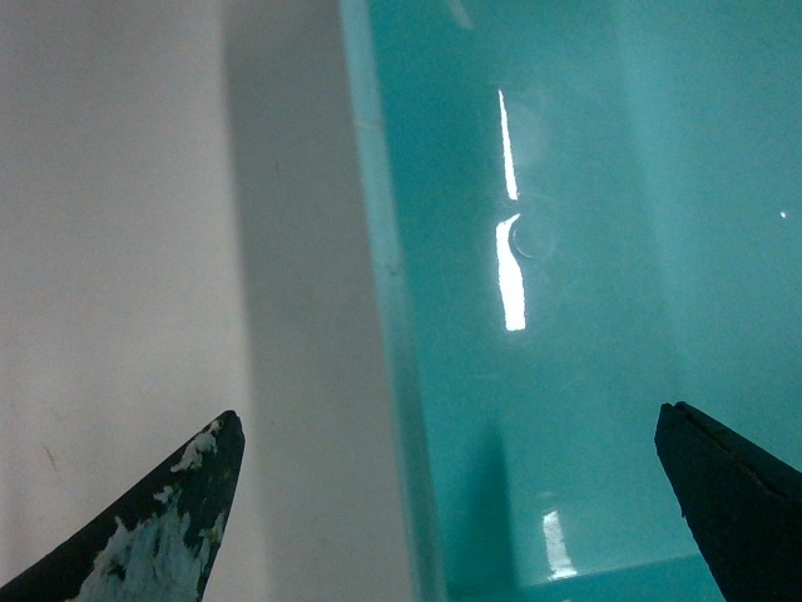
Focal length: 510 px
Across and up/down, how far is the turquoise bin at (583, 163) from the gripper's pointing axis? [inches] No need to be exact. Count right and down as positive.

(2, -1)

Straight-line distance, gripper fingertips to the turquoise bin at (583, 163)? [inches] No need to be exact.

5

